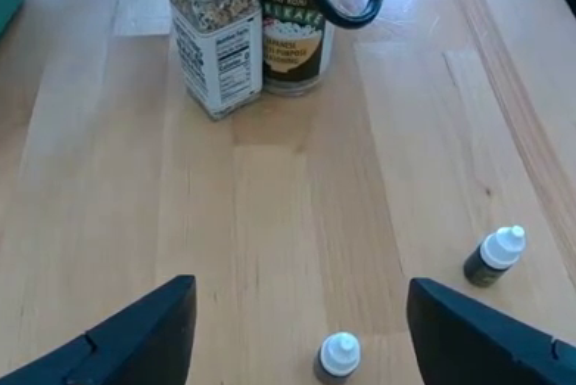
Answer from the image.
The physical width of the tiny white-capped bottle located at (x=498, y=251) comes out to 1.9cm.
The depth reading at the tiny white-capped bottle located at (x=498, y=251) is 23.9cm.
